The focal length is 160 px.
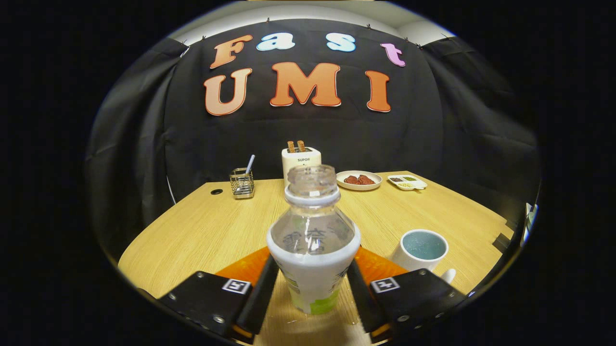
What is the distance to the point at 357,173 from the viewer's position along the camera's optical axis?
669 millimetres

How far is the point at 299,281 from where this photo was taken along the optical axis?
0.095 meters

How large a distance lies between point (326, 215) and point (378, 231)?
275mm

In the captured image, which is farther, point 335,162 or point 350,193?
point 335,162

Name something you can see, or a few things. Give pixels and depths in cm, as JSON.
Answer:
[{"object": "wooden table", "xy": [202, 230], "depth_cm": 29.2}]

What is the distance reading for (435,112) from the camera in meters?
0.757

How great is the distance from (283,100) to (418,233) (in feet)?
2.444

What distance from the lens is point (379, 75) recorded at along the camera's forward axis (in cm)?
64.4

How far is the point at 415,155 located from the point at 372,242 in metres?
0.832

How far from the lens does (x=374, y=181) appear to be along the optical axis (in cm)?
59.0

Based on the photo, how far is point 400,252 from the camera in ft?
0.470

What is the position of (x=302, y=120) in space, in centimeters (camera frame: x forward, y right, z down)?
(68.2, -4.3, -30.9)

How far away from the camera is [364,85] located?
2.158 ft

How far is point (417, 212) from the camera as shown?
366mm

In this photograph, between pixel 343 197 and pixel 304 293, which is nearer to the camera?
pixel 304 293

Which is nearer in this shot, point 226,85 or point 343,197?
point 343,197

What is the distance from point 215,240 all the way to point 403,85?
1.190 m

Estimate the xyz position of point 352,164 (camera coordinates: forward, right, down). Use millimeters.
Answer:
(786, 208, -89)
